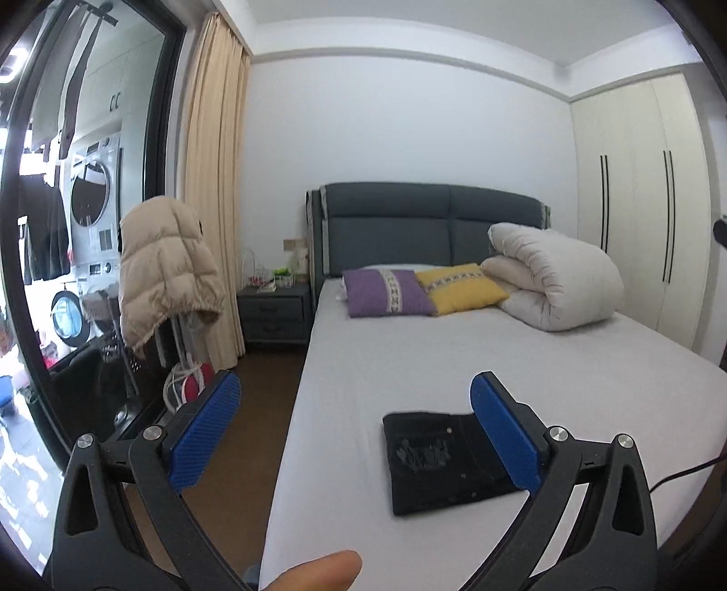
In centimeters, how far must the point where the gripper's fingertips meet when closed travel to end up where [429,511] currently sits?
43.5

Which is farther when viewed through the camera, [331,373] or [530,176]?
[530,176]

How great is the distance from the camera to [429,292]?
4.842 ft

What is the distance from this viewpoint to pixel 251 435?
1.280m

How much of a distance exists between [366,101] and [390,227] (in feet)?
3.604

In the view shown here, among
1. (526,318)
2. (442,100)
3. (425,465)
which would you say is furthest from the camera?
(442,100)

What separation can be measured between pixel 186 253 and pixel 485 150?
233.5 centimetres

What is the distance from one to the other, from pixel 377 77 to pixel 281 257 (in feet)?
5.737

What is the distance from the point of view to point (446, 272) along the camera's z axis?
1553mm

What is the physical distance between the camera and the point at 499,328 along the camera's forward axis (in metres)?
1.169

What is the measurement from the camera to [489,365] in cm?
87.1

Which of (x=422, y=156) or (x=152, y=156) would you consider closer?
(x=152, y=156)

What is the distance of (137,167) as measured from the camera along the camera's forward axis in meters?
1.222

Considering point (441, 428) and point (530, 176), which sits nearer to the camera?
point (441, 428)

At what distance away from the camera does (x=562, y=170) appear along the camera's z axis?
6.769 ft

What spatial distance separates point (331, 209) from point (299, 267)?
54.8 cm

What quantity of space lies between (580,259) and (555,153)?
181.4 cm

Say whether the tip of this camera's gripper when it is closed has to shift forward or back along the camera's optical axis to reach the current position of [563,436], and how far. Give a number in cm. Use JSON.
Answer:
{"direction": "back", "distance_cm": 7.1}

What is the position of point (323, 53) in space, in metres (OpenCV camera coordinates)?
(-0.293, -2.043, 1.741)

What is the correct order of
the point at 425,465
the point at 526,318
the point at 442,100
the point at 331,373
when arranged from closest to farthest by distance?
the point at 425,465 → the point at 331,373 → the point at 526,318 → the point at 442,100

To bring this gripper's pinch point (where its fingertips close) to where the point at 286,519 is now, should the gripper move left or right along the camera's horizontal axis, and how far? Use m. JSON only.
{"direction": "left", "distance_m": 0.122}

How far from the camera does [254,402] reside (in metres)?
1.553

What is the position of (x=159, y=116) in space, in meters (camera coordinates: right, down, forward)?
(-1.209, -1.086, 1.138)

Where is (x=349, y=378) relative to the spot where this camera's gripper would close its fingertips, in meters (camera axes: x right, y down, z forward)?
(-0.026, 0.218, 0.702)

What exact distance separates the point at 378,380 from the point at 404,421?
10.37 inches

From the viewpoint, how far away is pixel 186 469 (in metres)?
0.061

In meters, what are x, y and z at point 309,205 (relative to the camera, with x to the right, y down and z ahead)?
(-0.369, -0.675, 2.061)
